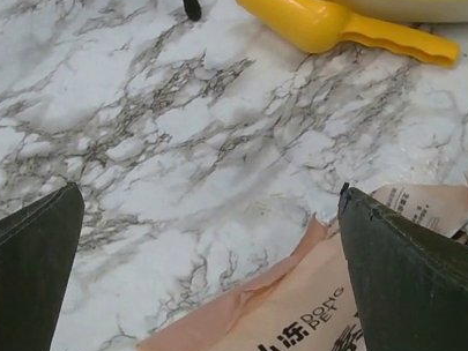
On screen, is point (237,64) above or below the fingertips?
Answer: In the image, point (237,64) is above the fingertips.
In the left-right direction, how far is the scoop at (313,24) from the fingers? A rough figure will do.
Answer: Something like 9 centimetres right.
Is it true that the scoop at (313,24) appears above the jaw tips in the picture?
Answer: Yes.
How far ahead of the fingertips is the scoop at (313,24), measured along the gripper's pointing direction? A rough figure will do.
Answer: Around 29 centimetres forward.
